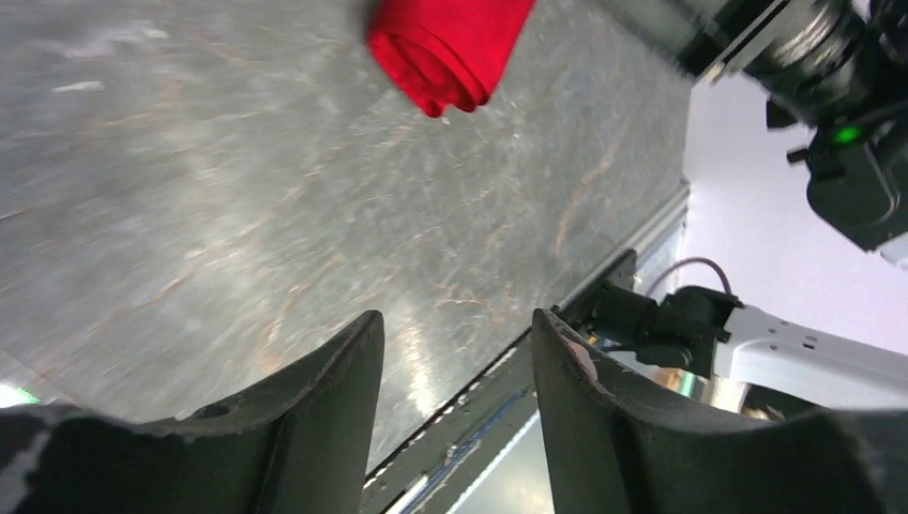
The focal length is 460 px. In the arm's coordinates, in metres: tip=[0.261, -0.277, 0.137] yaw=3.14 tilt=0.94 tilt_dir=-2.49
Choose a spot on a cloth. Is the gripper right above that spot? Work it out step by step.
Cloth: pixel (442, 42)
Where the gripper would land: (264, 234)
Error right in the picture ≈ 0.090 m
Error up in the picture ≈ 0.090 m
Picture right, in the arm's axes = (cos(yaw), sin(yaw)) = (cos(3.14), sin(3.14)) = (-1.000, 0.002)
Picture up, in the arm's axes = (-sin(yaw), cos(yaw)) = (-0.002, -1.000)
Move = error right × picture right + error up × picture up = 0.090 × (-1.000, 0.002) + 0.090 × (-0.002, -1.000) = (-0.090, -0.090) m
Goal = tip + move = (0.261, -0.277) + (-0.090, -0.090) = (0.171, -0.367) m
Length of the move = √((-0.090)² + (-0.090)²) = 0.127 m
Lined up (within 0.02 m)? 0.127 ≥ 0.02, so no
